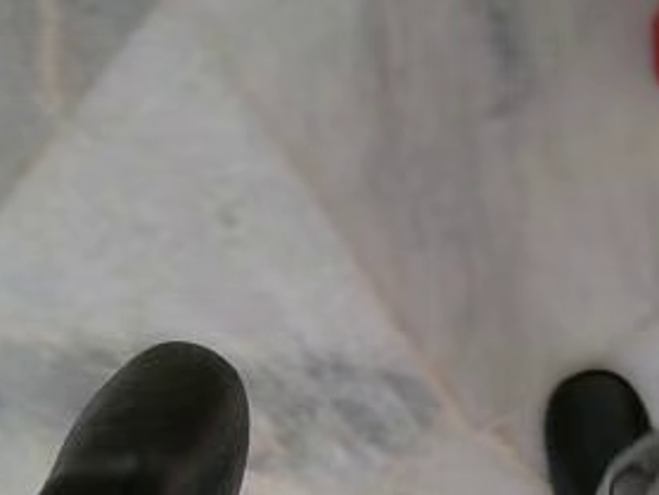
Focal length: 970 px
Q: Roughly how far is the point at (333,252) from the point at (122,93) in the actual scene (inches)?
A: I get 7.1 in.
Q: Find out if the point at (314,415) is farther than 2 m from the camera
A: No.
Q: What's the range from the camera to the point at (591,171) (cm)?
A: I'd say 61.9 cm.
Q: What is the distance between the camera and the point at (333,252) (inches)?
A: I'd estimate 25.3 in.
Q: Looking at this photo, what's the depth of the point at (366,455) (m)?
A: Roughly 0.623 m.
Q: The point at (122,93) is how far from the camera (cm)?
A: 67.8 cm.
